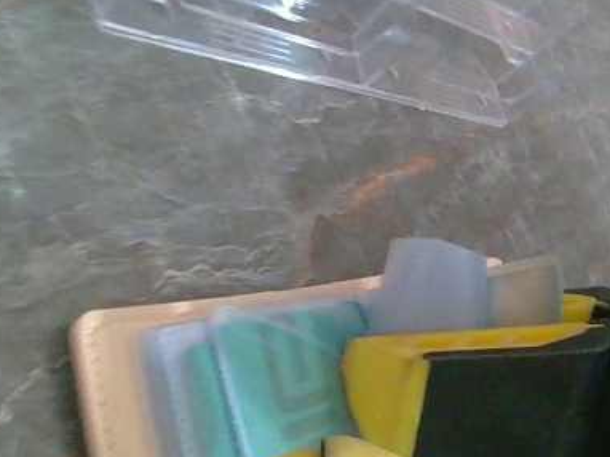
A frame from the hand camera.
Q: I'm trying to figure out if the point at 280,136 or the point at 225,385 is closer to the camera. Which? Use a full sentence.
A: Of the point at 225,385 and the point at 280,136, the one nearer the lens is the point at 225,385.
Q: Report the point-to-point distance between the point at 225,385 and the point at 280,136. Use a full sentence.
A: Between the point at 225,385 and the point at 280,136, the distance is 0.083 m.
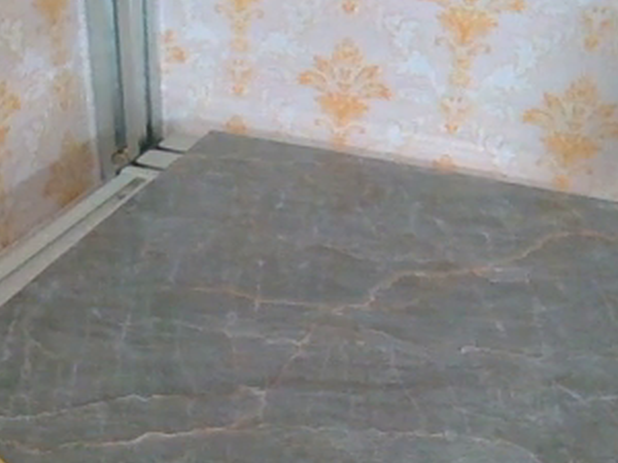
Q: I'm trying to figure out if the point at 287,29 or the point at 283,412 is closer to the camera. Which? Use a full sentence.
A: Of the point at 283,412 and the point at 287,29, the one nearer the lens is the point at 283,412.
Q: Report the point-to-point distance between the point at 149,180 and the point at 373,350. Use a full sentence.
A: Between the point at 149,180 and the point at 373,350, the distance is 0.204 m.
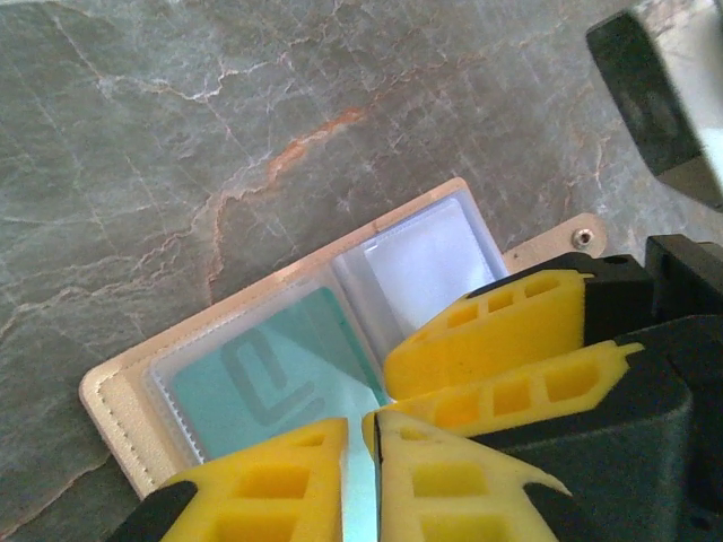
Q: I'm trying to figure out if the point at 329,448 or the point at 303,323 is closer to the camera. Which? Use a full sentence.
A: Of the point at 303,323 and the point at 329,448, the one nearer the lens is the point at 329,448.
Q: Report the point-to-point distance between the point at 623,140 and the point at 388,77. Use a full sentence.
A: Between the point at 623,140 and the point at 388,77, the distance is 0.245 m.
